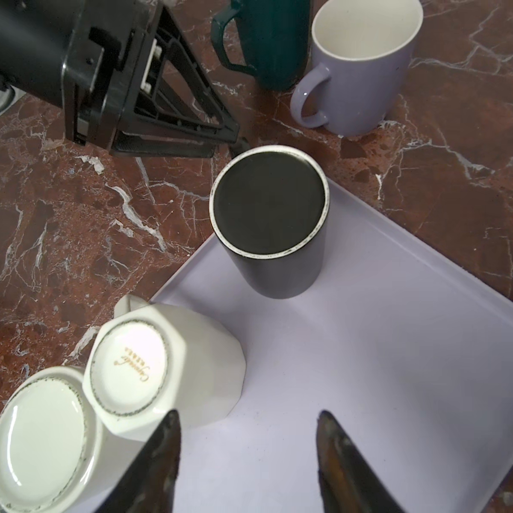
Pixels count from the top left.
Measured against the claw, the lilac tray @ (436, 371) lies right.
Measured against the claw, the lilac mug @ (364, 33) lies right.
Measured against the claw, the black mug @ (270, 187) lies right.
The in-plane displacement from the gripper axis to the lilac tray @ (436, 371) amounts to 14.4 centimeters right and 8.2 centimeters down.
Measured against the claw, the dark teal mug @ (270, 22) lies right.
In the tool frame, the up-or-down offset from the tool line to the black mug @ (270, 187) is 4.1 centimeters up.
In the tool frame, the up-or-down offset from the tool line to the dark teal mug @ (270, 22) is 15.2 centimeters up.
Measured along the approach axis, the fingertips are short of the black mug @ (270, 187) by 13.0 centimeters.
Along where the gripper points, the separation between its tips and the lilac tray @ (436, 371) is 10.0 centimeters.
